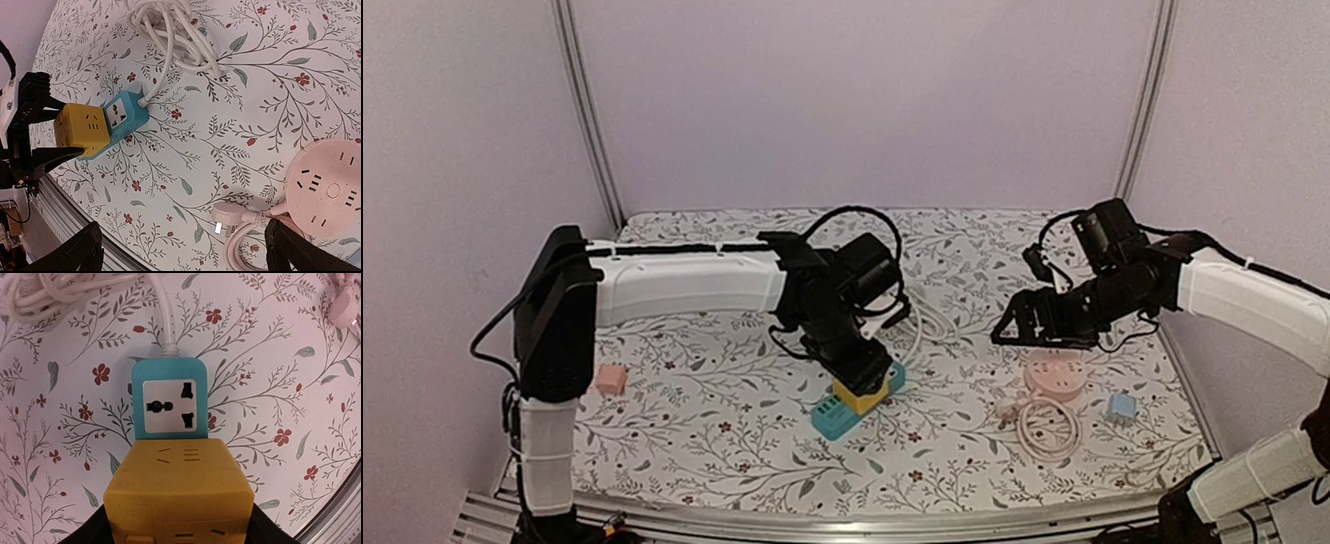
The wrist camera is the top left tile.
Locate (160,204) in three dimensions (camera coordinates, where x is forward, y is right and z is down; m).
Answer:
(0.258, -0.029, 0.098)

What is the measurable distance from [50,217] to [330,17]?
0.72 metres

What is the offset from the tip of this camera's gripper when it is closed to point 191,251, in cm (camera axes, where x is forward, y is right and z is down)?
(14.1, 1.2, 10.8)

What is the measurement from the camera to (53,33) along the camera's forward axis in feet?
1.54

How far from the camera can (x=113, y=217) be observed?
302 millimetres

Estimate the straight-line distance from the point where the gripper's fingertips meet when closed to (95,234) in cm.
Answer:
4.7

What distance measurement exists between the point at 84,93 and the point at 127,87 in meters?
0.12

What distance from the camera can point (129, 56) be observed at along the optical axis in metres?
0.29

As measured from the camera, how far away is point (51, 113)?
9.26 inches

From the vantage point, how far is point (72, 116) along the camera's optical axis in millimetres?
218

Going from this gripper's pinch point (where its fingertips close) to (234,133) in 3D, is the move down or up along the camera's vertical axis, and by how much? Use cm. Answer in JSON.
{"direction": "up", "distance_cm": 5.4}

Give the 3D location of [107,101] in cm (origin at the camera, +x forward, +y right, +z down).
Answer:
(31.4, -12.8, -5.7)

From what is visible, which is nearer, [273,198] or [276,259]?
[276,259]

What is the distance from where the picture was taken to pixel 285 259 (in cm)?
7.4

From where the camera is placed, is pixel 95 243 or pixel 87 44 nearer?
pixel 95 243

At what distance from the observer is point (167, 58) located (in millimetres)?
231

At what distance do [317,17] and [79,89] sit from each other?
0.43 metres

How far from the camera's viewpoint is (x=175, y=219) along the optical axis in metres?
0.25

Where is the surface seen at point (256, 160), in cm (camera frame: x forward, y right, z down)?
(20.3, 8.4, 2.8)

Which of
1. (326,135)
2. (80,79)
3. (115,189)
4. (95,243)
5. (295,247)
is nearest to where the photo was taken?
(295,247)

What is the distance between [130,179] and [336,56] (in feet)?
1.07

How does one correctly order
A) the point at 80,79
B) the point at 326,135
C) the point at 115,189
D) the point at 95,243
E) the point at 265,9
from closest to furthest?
the point at 95,243, the point at 326,135, the point at 265,9, the point at 115,189, the point at 80,79

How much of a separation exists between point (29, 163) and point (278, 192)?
0.939 feet

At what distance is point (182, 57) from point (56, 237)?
562 mm

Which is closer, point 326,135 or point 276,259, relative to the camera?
point 276,259

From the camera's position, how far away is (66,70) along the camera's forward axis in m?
0.40

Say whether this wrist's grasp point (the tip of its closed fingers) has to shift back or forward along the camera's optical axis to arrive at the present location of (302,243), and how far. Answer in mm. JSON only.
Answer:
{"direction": "back", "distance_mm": 31}
